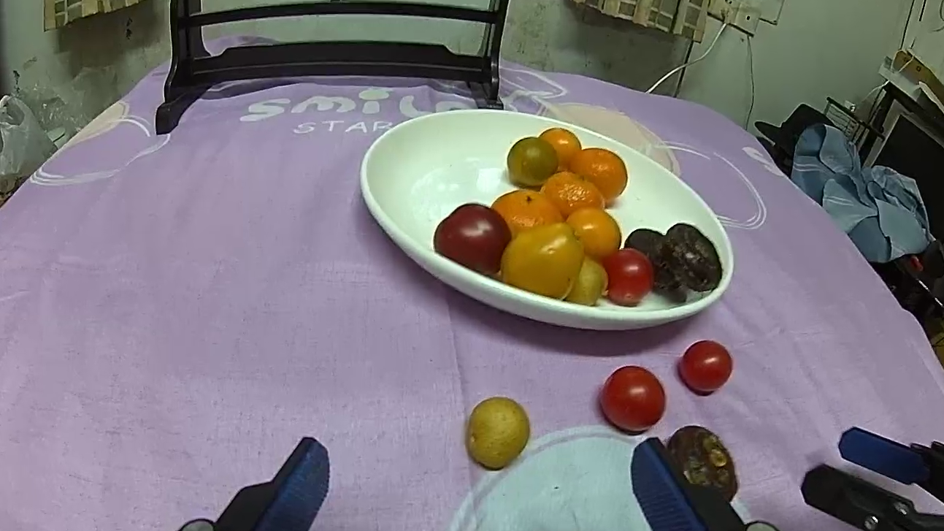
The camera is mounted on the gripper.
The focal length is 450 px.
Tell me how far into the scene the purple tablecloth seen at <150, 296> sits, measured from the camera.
Roughly 19.7 centimeters from the viewpoint.
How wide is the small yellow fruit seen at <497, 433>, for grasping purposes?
2.5 centimeters wide.
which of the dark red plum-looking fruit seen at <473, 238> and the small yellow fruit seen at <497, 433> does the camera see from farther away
The dark red plum-looking fruit lies farther out.
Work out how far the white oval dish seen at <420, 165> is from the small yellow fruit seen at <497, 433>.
My estimate is 21.7 centimeters.
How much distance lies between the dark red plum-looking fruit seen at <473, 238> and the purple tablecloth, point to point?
roughly 17.9 centimeters
